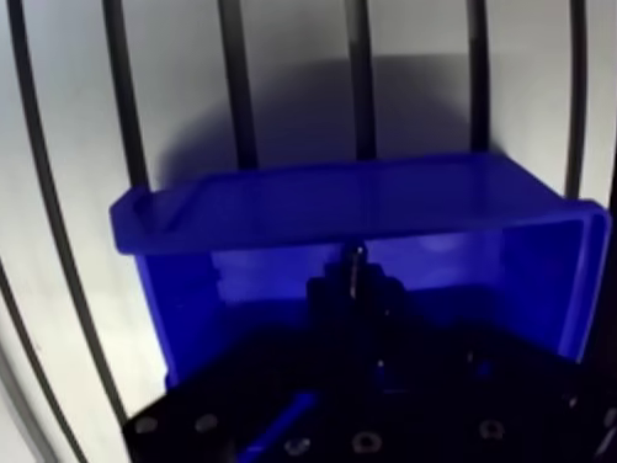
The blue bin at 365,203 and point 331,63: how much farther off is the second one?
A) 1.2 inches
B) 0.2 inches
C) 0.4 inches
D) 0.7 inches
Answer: A
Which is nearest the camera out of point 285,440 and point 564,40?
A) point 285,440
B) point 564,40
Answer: A
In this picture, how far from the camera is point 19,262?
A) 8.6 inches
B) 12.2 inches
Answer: A
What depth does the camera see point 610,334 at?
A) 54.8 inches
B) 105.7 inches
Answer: A
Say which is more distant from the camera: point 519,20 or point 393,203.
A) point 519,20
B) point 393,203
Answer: A
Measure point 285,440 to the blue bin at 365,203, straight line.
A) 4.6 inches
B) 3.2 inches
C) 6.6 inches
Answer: B
